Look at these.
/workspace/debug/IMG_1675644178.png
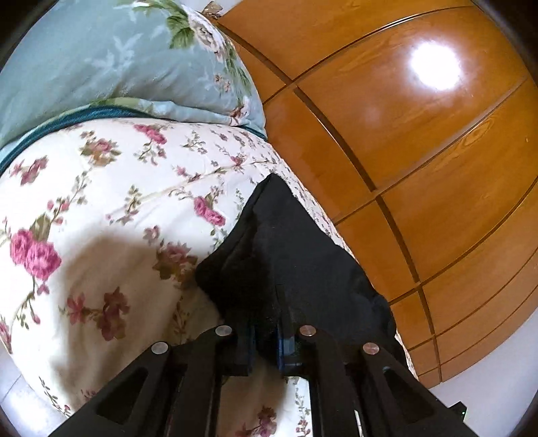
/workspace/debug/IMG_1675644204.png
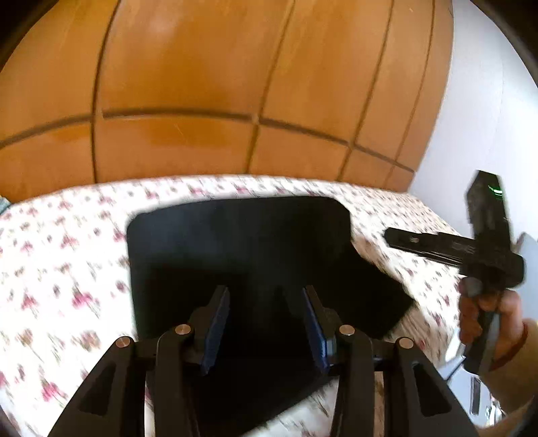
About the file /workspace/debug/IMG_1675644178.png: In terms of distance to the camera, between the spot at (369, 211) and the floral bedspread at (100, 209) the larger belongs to the spot at (369, 211).
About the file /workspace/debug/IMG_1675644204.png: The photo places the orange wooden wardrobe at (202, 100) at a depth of 38.1 cm.
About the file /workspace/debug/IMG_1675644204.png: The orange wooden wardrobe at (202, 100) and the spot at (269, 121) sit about 18.5 cm from each other.
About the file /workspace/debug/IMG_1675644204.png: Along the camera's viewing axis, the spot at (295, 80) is 43.4 cm out.
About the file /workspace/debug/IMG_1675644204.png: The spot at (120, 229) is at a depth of 26.0 cm.
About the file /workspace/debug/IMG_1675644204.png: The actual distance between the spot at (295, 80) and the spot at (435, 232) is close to 72.4 cm.
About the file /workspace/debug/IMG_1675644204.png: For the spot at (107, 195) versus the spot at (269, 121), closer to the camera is the spot at (107, 195).
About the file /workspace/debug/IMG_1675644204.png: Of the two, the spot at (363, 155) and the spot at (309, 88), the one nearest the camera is the spot at (309, 88).
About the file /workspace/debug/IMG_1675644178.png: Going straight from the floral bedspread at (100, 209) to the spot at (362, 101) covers 60.3 cm.
